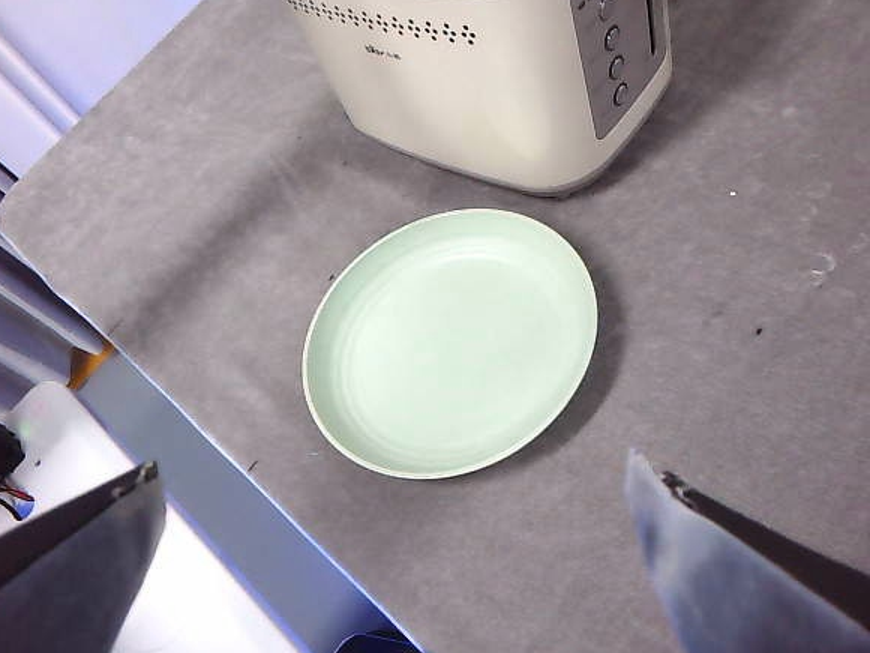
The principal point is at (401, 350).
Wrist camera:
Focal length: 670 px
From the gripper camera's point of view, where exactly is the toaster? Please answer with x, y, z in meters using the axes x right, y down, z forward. (0.068, -0.152, 0.397)
